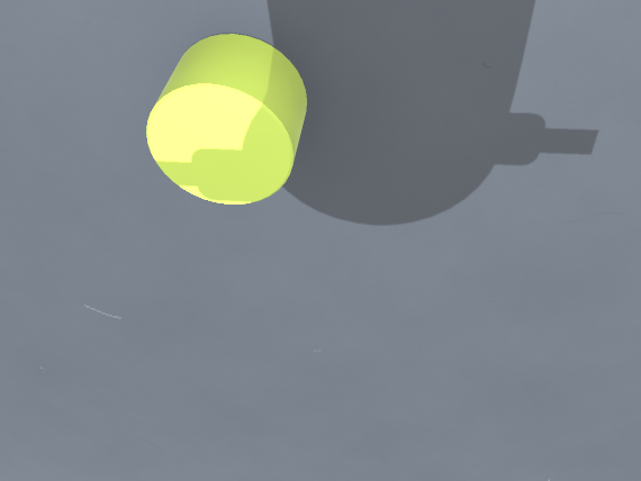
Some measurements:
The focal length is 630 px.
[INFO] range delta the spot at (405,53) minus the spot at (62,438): -224 mm.
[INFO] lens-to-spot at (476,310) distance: 276 mm.
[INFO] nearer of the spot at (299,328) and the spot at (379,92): The spot at (379,92).
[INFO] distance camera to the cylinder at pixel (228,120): 183 mm.
